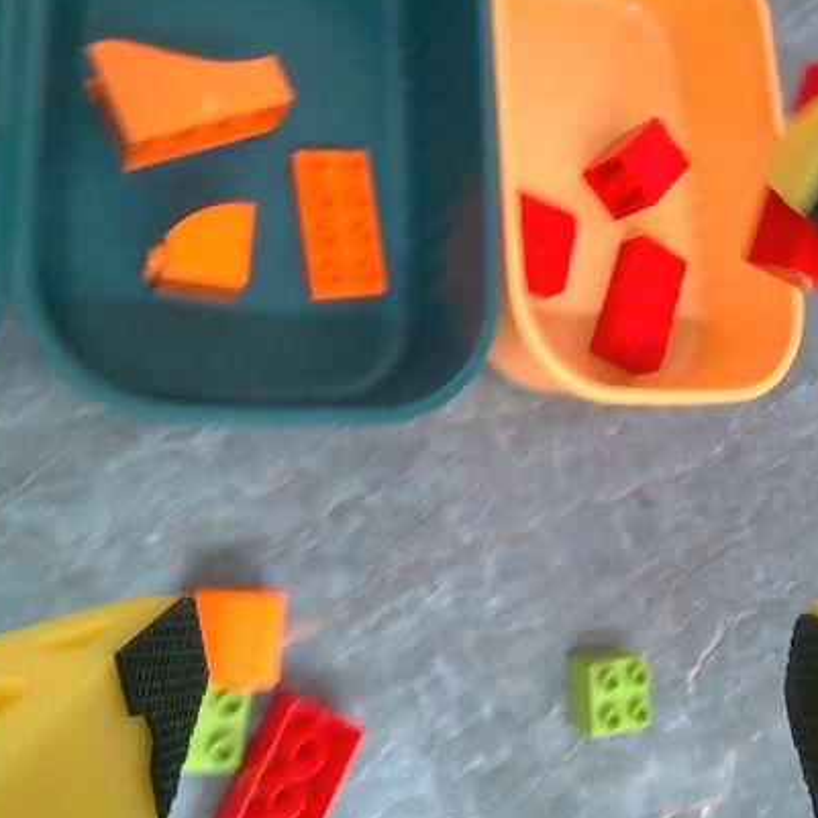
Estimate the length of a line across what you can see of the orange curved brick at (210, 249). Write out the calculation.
True size: about 3.3 cm
Edges: (155, 244), (251, 253)
Apparent size = sqrt((251 - 155)^2 + (253 - 244)^2) = 96 px
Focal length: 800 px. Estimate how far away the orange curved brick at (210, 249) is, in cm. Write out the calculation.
Depth = focal length * true size / apparent size = 800 * 3.3 / 96 = 27.5 cm
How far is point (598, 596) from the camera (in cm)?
38.6
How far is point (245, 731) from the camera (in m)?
0.30
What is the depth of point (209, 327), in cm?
31.8
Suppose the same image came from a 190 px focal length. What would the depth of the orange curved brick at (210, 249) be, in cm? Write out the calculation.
Depth = focal length * true size / apparent size = 190 * 3.3 / 96 = 6.5 cm
